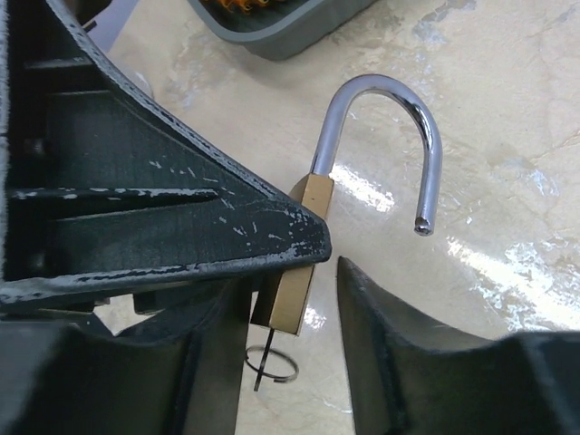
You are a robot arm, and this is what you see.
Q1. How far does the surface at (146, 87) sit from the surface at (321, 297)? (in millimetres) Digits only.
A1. 307

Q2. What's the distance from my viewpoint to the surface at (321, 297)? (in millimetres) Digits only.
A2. 309

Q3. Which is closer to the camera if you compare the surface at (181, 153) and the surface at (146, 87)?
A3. surface at (181, 153)

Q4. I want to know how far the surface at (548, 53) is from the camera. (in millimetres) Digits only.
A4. 274

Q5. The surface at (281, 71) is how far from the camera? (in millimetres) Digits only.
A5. 353

